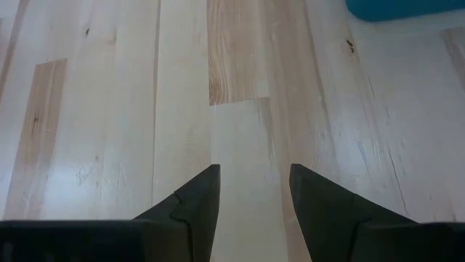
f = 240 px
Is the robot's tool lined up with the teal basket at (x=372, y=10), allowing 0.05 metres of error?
no
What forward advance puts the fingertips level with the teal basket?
0.076 metres
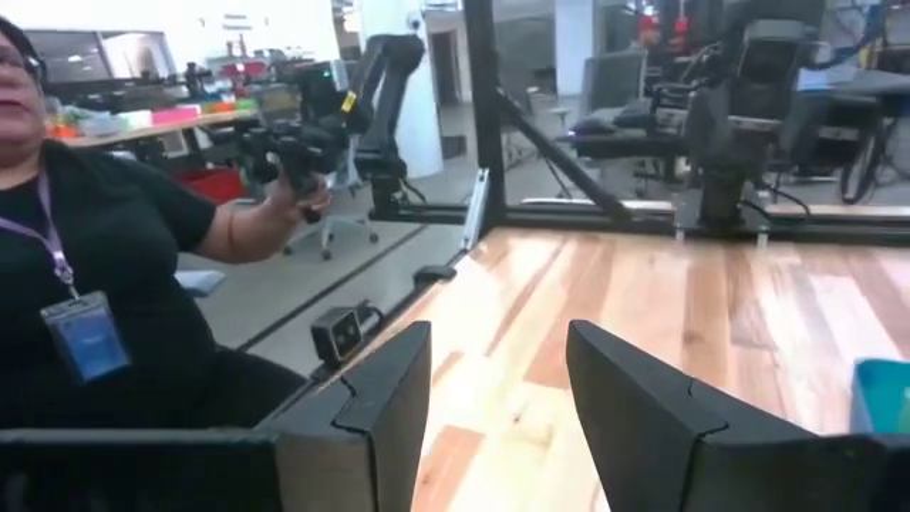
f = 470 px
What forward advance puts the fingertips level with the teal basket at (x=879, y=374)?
0.166 metres
